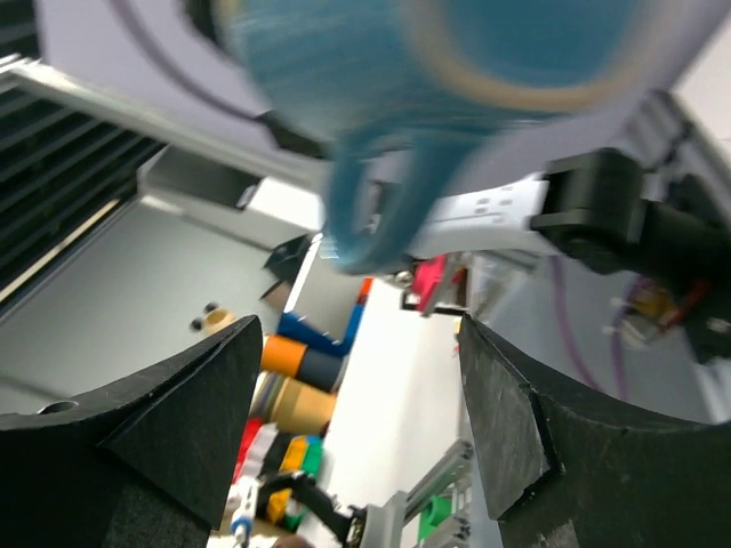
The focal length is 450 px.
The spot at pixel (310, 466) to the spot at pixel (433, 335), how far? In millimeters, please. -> Around 1055 mm.
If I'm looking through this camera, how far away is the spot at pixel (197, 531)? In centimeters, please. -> Around 9.6 cm.
